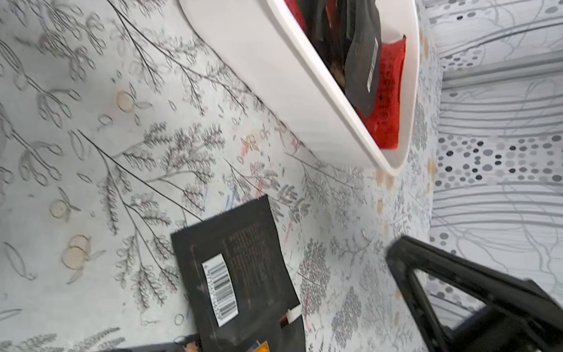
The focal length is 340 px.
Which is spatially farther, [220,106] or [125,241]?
[220,106]

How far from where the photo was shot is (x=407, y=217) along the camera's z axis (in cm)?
56.3

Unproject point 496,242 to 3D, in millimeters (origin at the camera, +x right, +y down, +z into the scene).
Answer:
(404, 119, 709)

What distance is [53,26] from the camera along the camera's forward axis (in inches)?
4.99

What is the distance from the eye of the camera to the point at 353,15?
22.2 centimetres

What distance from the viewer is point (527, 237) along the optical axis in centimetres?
69.0

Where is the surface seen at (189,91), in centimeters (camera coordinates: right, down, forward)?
(-5.3, -4.5, 18.7)

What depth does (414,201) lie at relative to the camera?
1.970 ft

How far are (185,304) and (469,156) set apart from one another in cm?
75.5

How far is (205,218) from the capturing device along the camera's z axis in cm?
19.8

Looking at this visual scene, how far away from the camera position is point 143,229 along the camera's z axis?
0.161 metres

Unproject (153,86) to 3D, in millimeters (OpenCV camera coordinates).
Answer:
(-66, -43, 167)

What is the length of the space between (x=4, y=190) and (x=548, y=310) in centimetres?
24.1

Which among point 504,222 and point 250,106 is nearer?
point 250,106

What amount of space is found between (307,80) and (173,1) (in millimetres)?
83

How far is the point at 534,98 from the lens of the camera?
76.0cm

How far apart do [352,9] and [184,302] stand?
19.4 cm

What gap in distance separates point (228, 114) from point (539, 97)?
0.771m

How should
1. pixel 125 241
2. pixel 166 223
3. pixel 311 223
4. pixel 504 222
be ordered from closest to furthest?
pixel 125 241 < pixel 166 223 < pixel 311 223 < pixel 504 222

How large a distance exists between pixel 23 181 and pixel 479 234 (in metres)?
0.784

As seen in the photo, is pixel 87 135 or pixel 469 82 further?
pixel 469 82

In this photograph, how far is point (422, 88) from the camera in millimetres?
642

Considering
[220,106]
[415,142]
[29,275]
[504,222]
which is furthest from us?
[504,222]
